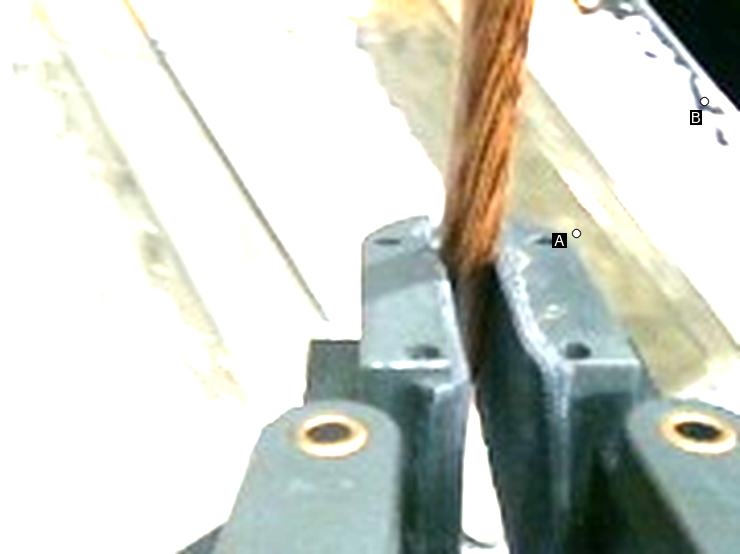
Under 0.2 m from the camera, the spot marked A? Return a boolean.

false

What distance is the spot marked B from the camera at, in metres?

0.493 m

